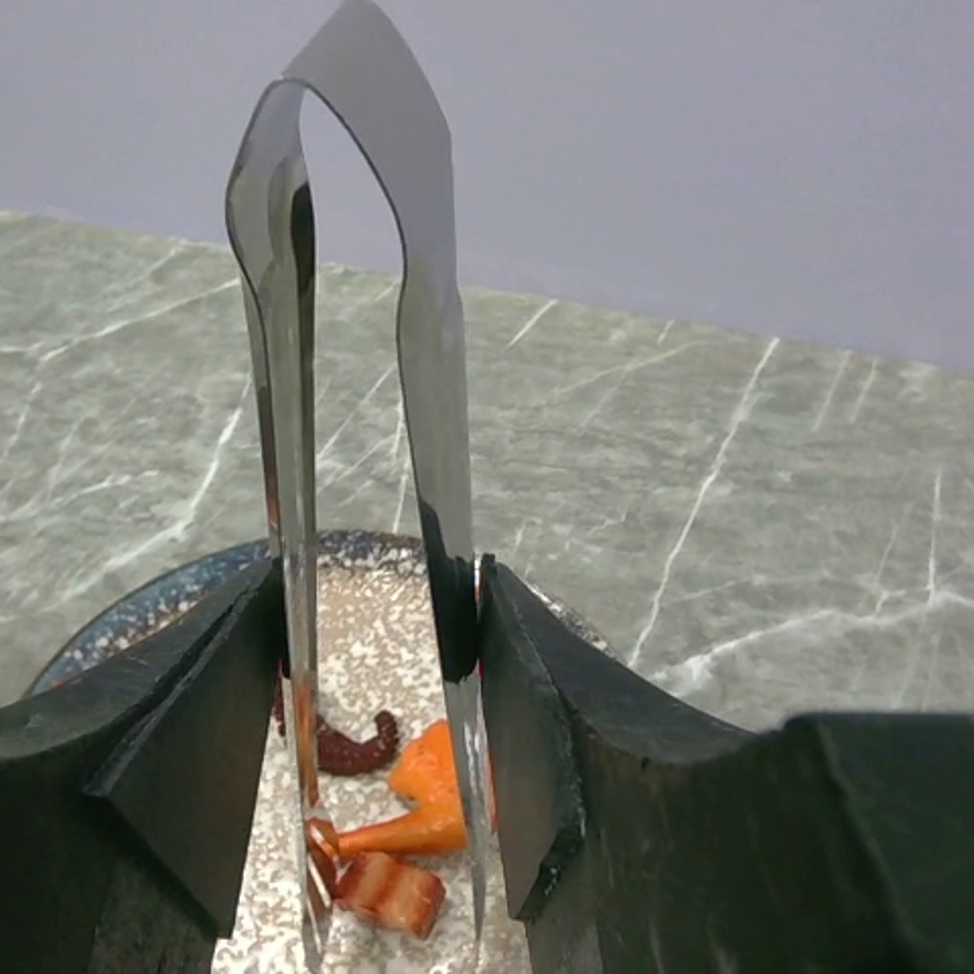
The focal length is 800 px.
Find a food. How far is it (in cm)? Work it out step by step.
Location: (392, 893)
Edge pixels: (343, 874), (439, 913)
Size in pixels = sqrt((439 - 343)^2 + (913 - 874)^2) = 104 px
True size: about 3.6 cm
Depth = focal length * true size / size in pixels = 800 * 3.6 / 104 = 27.7 cm
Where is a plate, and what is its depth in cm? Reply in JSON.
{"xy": [378, 650], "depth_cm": 35.8}
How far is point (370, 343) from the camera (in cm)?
52.2
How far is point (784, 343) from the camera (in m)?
0.526
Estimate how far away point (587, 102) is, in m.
0.473
